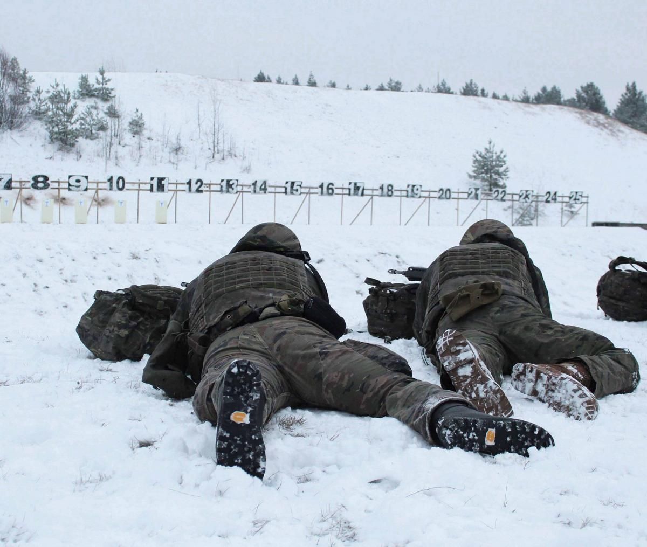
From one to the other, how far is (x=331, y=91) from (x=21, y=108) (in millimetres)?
18478

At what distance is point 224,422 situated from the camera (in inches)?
91.4

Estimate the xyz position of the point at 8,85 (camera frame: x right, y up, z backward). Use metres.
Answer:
(-13.96, 8.32, -28.70)

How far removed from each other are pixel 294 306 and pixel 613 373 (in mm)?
1834

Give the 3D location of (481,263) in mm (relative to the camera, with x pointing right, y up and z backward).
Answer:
(1178, 72, -4816)

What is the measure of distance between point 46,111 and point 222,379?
28.4 metres

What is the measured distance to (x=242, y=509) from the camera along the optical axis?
200cm

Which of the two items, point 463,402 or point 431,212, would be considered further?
point 431,212

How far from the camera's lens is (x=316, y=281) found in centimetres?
445

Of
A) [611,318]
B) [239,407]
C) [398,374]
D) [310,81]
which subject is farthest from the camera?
[310,81]

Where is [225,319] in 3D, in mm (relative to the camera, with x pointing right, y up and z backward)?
(-545, -255, -3605)

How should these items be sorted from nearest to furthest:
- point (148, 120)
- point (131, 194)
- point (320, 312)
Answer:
point (320, 312)
point (131, 194)
point (148, 120)

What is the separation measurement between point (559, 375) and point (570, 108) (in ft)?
150

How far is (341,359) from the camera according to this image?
309 centimetres

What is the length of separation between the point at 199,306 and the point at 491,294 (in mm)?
1946

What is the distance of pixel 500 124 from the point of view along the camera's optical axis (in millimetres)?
38969

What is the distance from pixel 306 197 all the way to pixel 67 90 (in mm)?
12302

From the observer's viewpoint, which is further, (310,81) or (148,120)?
(310,81)

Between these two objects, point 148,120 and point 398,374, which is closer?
point 398,374

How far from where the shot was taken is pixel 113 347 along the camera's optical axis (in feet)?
15.2

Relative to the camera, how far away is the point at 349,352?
314cm

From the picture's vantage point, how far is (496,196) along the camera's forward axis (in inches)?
1081

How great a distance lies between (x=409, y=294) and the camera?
19.1 ft
